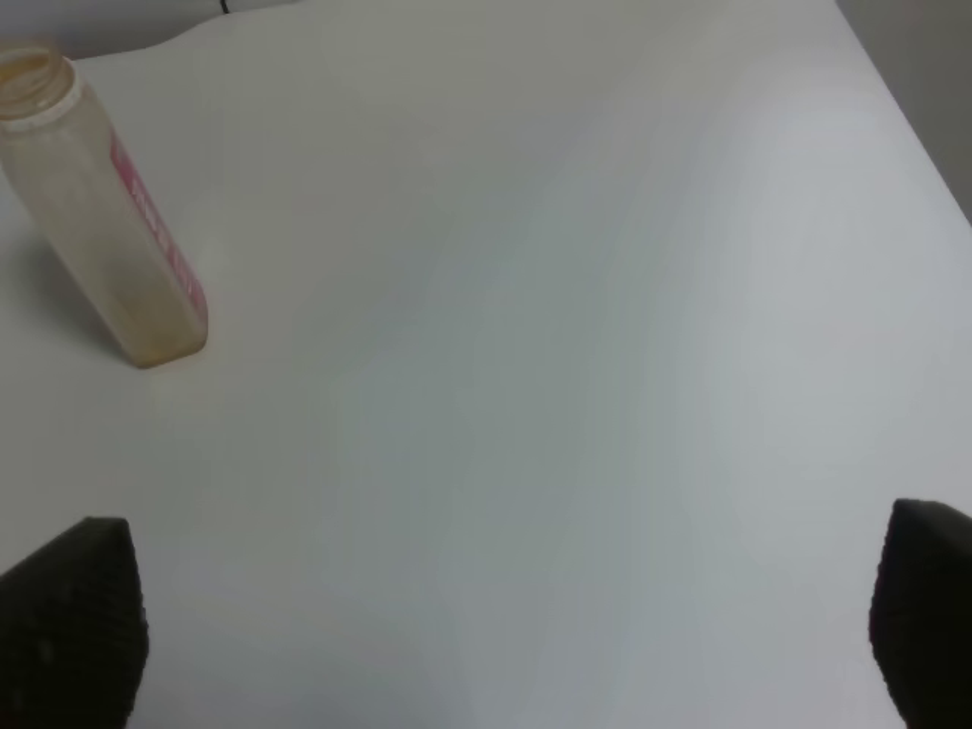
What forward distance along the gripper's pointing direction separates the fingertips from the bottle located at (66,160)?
246mm
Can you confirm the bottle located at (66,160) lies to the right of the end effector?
Nope
